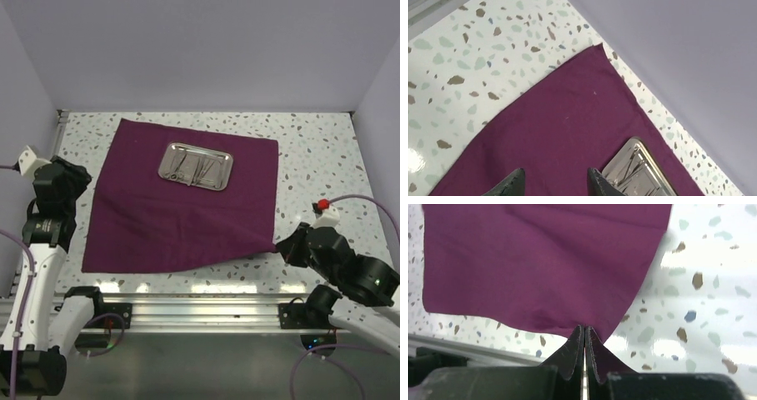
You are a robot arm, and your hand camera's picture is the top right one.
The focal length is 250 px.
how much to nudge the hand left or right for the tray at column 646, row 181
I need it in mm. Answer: 174 mm to the right or so.
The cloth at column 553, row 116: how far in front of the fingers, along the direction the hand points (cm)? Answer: 23.8 cm or so.
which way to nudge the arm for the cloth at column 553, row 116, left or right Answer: I'd say left.
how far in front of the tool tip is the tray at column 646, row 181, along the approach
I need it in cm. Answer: Looks like 19.3 cm.
